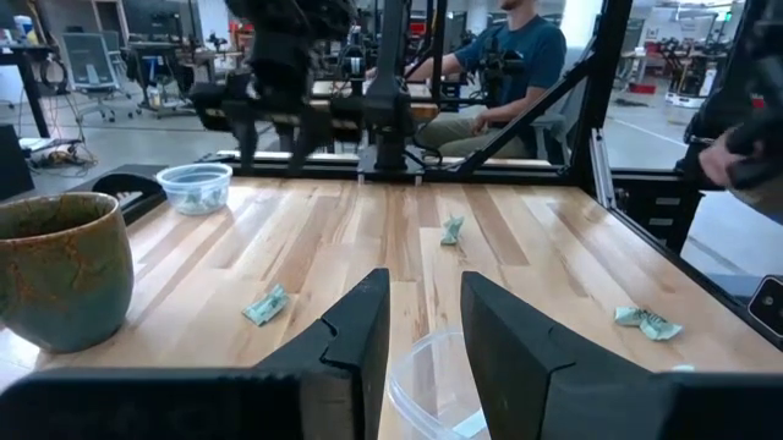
1. How far forward is the green-brown mug, measured from the fingertips along where the gripper points?
Approx. 0.161 metres.
2. What's the left-right separation from the fingertips to the green-brown mug?
I'd say 0.249 metres left.
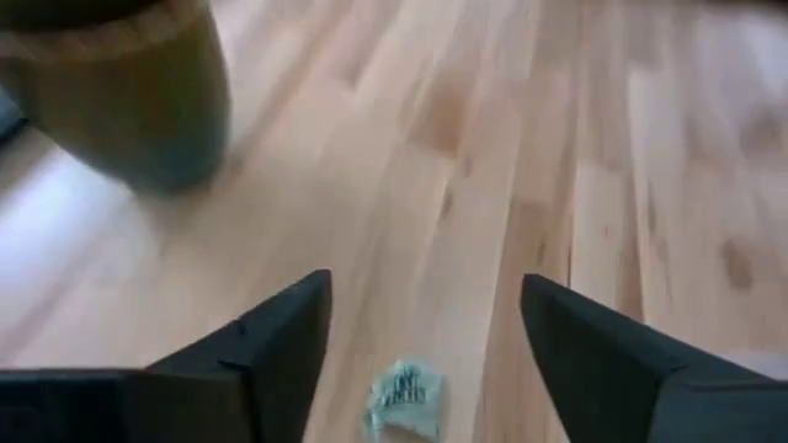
3. How far forward is the small pale green-and-white wrapper, measured from the fingertips along where the gripper points?
Approx. 0.057 metres.
4. What's the left-right separation from the fingertips to the small pale green-and-white wrapper?
I'd say 0.007 metres left.
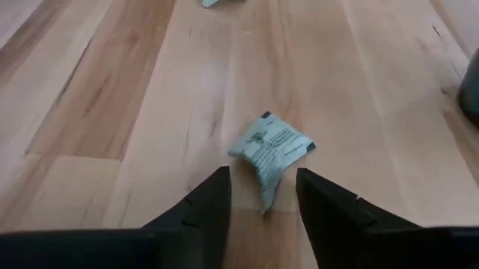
5. How far forward is the small green-and-white wrapper, measured from the fingertips along where the gripper points?
Approx. 0.011 metres.
6. What's the left-right separation from the fingertips to the small green-and-white wrapper?
I'd say 0.003 metres right.
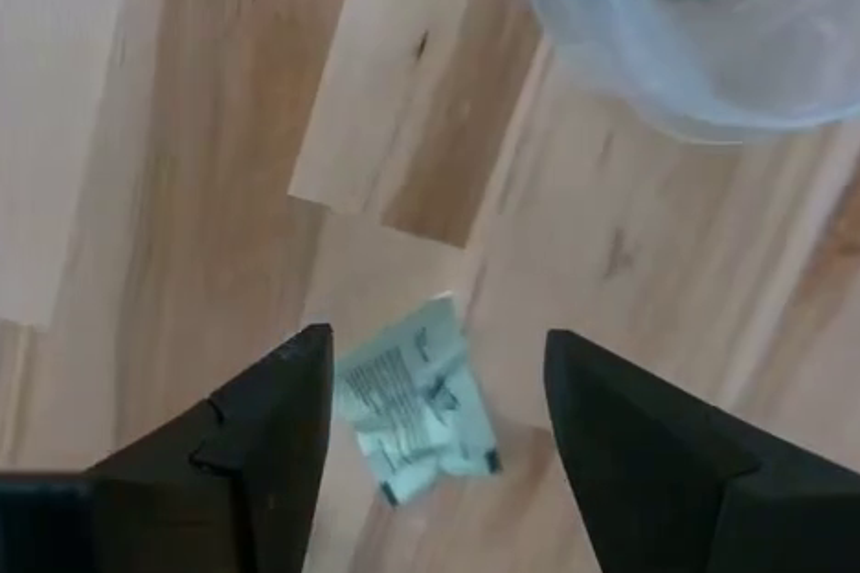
7. How far forward is the small green-and-white wrapper at <408, 399>, measured from the fingertips along where the gripper points?
Approx. 0.039 metres.
8. What's the left-right separation from the fingertips to the small green-and-white wrapper at <408, 399>?
I'd say 0.006 metres left.
